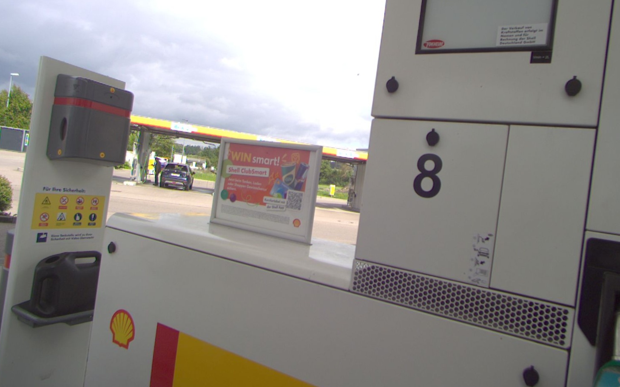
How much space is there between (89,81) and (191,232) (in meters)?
9.29

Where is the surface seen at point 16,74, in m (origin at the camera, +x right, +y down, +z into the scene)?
(-32.58, -12.71, 47.03)

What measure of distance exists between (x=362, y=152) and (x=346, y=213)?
4131mm

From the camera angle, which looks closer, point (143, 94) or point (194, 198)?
point (143, 94)

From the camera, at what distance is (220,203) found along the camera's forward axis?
67.2 ft

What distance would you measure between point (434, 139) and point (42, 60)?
32251 millimetres

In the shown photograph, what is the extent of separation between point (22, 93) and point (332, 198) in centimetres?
3793

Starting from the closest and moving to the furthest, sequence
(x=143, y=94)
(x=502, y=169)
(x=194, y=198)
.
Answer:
(x=143, y=94) < (x=194, y=198) < (x=502, y=169)

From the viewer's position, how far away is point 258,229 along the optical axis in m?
13.6

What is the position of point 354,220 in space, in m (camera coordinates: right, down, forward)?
(2.39, 1.36, 22.07)

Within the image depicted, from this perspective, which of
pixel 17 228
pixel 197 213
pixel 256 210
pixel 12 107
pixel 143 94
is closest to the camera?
pixel 143 94

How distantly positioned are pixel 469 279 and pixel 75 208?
438 inches

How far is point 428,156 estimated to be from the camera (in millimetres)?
25954

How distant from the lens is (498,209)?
1071 inches

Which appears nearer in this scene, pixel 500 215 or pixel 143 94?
pixel 143 94

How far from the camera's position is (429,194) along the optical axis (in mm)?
25669

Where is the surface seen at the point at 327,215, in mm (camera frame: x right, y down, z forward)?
(960, 1127, 22799)

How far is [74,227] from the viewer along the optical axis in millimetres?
8470

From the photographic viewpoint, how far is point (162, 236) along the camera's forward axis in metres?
8.77

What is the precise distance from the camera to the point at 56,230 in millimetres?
8018

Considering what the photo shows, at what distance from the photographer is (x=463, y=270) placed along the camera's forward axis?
10142 mm

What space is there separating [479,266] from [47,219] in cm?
1060

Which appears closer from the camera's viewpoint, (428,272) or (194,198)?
(428,272)
